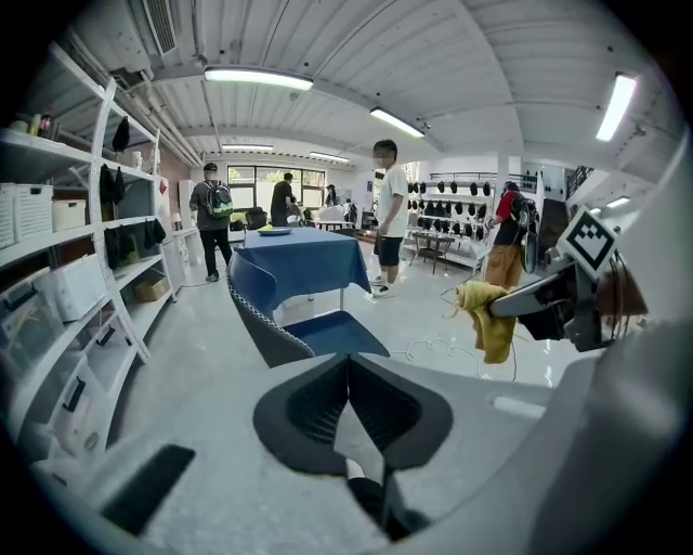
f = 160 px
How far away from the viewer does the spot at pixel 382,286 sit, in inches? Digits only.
84.9
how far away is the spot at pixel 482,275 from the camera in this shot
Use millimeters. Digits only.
2832
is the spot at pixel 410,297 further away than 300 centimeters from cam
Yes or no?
No
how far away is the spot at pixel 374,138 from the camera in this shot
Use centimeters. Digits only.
346.3
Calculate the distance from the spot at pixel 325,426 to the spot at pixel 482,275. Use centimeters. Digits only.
393.7
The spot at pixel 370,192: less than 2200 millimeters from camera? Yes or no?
No
